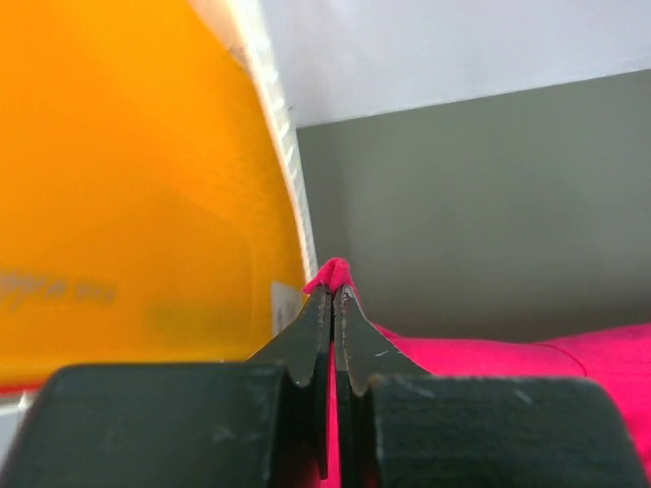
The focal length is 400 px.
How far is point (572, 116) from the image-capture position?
0.442m

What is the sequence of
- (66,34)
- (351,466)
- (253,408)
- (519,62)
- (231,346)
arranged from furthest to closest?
(519,62) → (231,346) → (66,34) → (351,466) → (253,408)

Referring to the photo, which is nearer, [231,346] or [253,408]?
[253,408]

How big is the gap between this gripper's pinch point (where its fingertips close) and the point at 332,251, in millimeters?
269

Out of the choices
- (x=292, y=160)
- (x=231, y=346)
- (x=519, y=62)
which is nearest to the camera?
(x=231, y=346)

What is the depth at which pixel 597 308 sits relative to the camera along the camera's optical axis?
0.389m

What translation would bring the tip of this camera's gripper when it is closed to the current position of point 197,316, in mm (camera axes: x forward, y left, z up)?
(86, 80, -24)

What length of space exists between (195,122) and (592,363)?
0.306 meters

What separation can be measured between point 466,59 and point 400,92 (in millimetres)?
72

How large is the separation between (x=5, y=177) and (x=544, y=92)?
50.1cm

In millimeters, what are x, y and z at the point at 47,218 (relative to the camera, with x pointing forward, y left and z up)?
(147, 106, 10)

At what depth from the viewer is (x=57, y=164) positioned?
15.5cm

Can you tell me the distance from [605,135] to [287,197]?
36.0cm

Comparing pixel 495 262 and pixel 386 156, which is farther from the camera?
pixel 386 156

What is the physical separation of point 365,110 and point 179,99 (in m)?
0.251

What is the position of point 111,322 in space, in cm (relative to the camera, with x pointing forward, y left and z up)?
(17.0, 9.5, -3.4)

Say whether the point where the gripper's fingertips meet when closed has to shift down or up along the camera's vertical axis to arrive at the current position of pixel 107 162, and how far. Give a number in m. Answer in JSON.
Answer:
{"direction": "up", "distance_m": 0.057}

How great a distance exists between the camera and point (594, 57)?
41.7 cm

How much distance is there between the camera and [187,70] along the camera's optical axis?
0.843ft

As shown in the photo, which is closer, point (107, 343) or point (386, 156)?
point (107, 343)

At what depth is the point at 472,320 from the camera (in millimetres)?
392

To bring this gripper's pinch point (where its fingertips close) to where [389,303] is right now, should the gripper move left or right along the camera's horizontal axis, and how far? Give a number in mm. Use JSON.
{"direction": "right", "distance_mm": 58}

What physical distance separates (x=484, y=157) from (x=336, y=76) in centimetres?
18.5

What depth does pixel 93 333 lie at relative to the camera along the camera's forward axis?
16.1 centimetres

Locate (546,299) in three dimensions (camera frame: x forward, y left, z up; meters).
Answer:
(0.394, -0.216, -0.055)

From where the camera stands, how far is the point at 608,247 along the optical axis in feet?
1.324

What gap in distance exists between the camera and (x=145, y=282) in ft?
0.639
